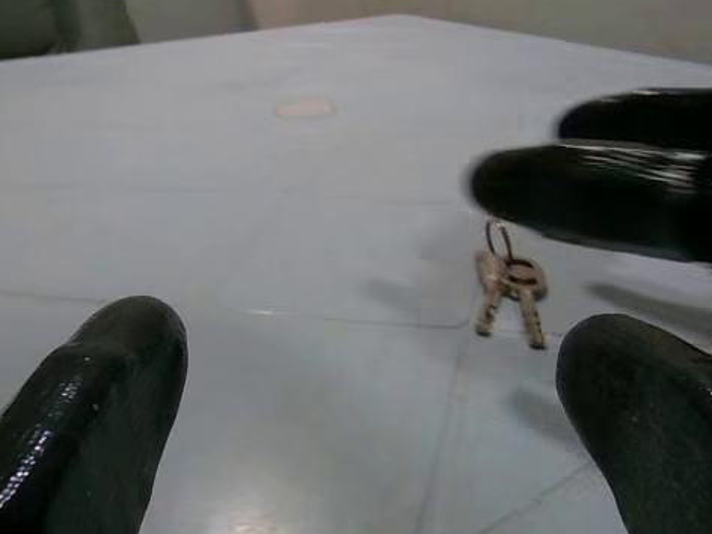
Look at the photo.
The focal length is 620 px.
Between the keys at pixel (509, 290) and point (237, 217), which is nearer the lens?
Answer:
The keys at pixel (509, 290)
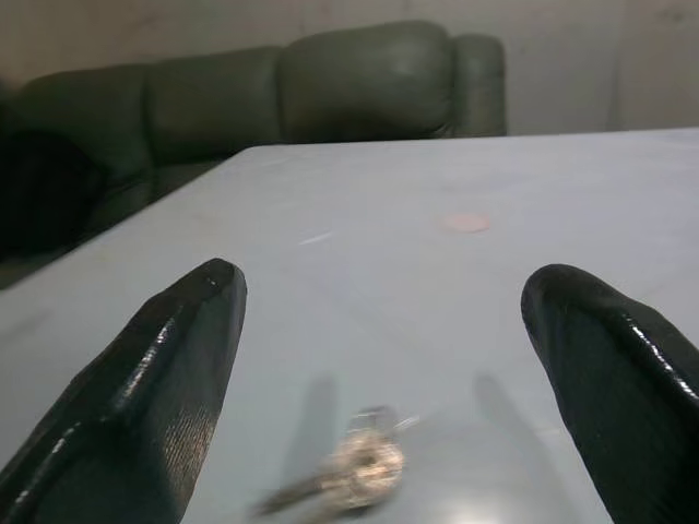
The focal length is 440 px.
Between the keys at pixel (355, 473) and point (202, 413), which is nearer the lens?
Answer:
Point (202, 413)
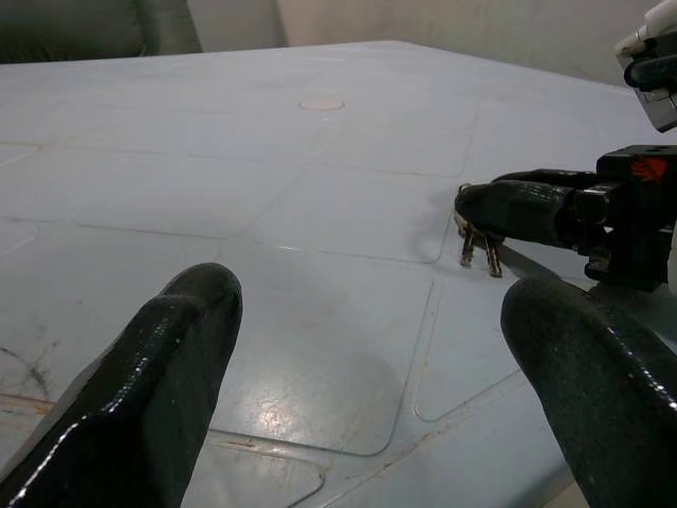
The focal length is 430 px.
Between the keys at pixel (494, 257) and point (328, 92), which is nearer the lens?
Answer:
The keys at pixel (494, 257)
